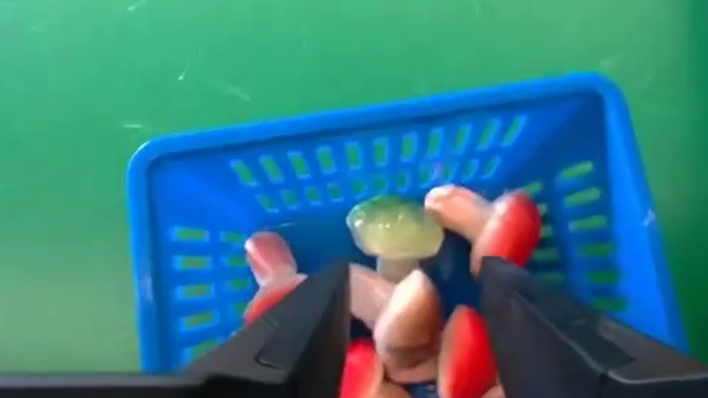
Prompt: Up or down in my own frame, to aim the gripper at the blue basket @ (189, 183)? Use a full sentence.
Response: For pointing at the blue basket @ (189, 183), the required vertical shift in the end effector's frame is up.

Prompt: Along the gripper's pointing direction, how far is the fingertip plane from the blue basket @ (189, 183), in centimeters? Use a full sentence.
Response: Only counting the approach direction, the blue basket @ (189, 183) is forward of the fingertip plane by 0.7 centimeters.

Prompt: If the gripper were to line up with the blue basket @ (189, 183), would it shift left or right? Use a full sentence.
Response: In this image, the blue basket @ (189, 183) sits on the gripper's left.

